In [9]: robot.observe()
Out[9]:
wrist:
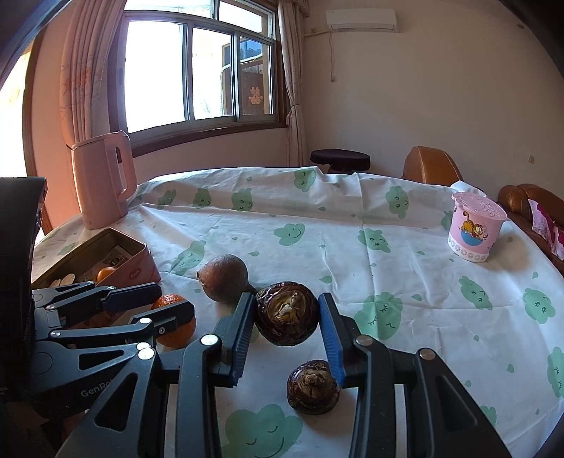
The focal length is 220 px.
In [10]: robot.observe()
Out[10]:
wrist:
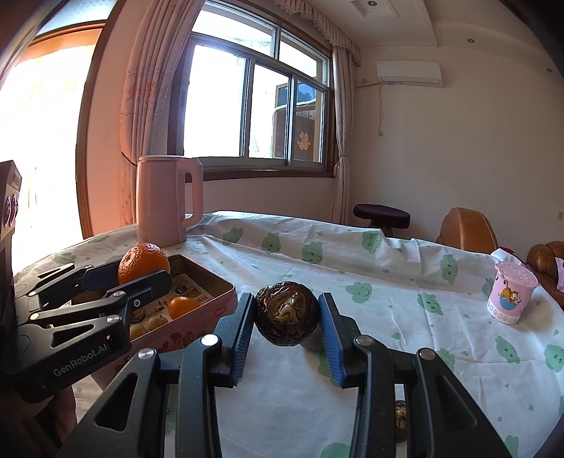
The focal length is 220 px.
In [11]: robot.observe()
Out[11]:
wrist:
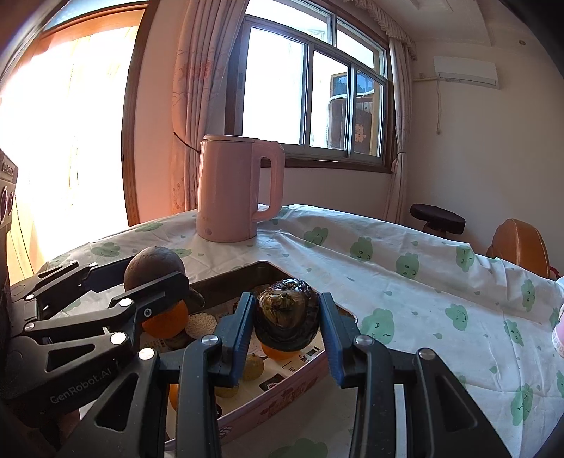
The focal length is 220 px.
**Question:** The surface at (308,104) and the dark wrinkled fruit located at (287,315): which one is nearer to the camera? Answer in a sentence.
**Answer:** The nearer one is the dark wrinkled fruit located at (287,315).

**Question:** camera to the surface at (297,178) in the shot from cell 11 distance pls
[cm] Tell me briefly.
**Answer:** Around 140.7cm.

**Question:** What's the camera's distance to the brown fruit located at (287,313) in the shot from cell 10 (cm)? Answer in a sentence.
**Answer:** Its depth is about 10.5cm.

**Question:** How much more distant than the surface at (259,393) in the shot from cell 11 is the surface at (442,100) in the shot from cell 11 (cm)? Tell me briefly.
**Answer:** 136.1cm farther.

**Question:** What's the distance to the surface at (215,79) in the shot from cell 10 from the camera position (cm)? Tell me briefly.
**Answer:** 113.5cm, roughly.

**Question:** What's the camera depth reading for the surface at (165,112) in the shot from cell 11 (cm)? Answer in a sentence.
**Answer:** That's 77.2cm.

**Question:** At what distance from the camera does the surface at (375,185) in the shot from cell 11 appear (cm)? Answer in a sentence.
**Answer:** I'd estimate 196.7cm.

